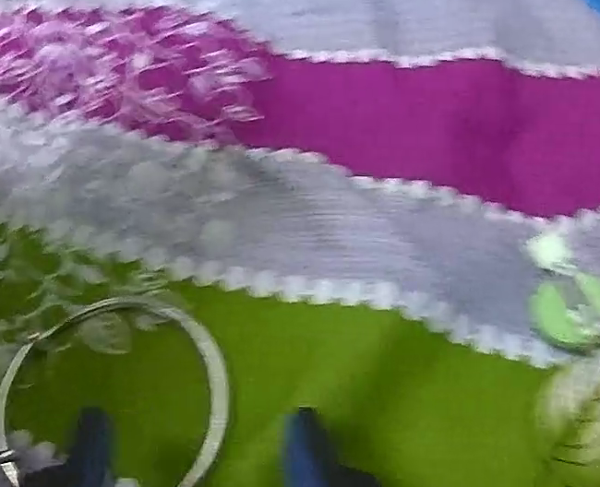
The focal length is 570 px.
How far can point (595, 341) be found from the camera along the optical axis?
146mm

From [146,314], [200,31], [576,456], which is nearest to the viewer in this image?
[576,456]

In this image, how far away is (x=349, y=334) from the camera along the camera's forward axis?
0.15 m

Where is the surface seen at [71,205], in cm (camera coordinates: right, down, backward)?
(-7.6, -1.3, -17.9)

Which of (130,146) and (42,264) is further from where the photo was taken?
(130,146)

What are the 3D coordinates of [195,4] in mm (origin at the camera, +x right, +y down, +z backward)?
(-42, -105, -230)

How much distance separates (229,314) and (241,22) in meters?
0.13

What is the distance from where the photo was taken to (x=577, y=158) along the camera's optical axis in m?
0.18

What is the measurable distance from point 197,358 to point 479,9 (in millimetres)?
177

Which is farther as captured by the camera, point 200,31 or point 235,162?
point 200,31

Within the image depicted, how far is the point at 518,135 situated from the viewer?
7.38 inches

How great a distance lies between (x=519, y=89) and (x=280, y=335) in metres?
0.13

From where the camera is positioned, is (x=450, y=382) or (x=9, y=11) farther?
(x=9, y=11)

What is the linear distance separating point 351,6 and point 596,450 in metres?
0.19

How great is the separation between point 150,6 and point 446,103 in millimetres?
129

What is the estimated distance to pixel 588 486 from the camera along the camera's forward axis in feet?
0.41

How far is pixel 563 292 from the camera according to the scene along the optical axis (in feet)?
0.51

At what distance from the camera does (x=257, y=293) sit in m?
0.16

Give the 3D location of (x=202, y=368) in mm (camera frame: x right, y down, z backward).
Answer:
(-25, 33, -146)

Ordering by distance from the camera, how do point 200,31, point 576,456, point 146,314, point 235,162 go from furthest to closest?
point 200,31 → point 235,162 → point 146,314 → point 576,456

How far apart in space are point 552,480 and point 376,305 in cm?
6.8

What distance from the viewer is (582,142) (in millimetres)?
181

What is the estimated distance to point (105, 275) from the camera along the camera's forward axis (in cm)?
16.4
